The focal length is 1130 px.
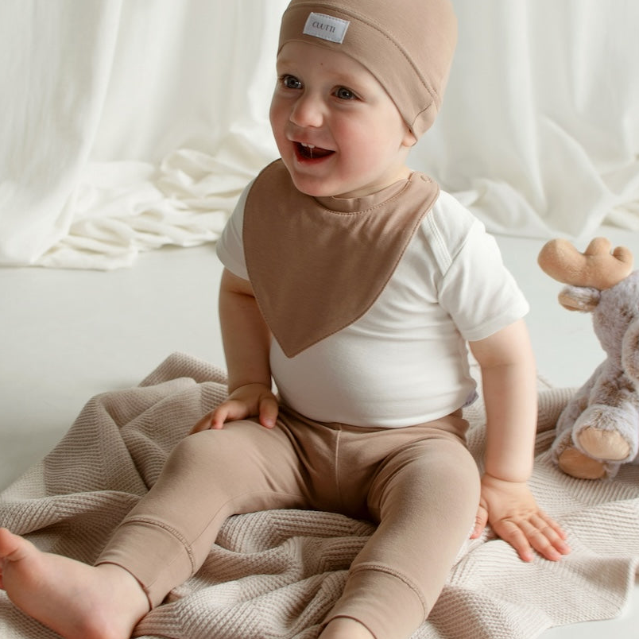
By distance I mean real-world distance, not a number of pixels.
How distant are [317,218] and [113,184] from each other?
1.11m

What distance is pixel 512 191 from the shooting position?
2.30m

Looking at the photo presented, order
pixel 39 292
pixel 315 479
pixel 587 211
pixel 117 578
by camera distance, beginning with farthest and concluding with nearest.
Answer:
pixel 587 211 > pixel 39 292 > pixel 315 479 > pixel 117 578

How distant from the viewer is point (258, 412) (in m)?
1.28

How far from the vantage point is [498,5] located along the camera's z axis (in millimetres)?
2280

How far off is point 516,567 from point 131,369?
2.21 ft

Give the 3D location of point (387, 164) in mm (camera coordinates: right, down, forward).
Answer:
(69, -158, 1145)

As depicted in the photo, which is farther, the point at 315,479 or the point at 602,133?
the point at 602,133

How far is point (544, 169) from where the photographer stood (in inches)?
92.9

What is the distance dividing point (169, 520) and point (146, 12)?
1.32 meters

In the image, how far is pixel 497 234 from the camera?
2249 millimetres

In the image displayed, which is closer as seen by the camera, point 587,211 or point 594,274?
point 594,274

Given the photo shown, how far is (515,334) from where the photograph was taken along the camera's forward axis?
1.19 metres

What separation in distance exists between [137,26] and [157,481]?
4.08ft

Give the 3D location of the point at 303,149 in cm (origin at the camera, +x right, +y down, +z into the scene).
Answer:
(-2, -17, 114)

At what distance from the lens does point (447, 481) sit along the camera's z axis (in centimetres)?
113

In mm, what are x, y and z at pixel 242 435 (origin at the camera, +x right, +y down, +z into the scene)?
(-84, 126, 1218)

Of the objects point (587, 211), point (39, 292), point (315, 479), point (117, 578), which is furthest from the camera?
point (587, 211)

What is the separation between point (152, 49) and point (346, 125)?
1210 millimetres

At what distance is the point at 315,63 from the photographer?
110 cm

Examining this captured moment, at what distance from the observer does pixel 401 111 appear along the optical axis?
1123mm

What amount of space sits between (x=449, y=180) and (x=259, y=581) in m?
1.46
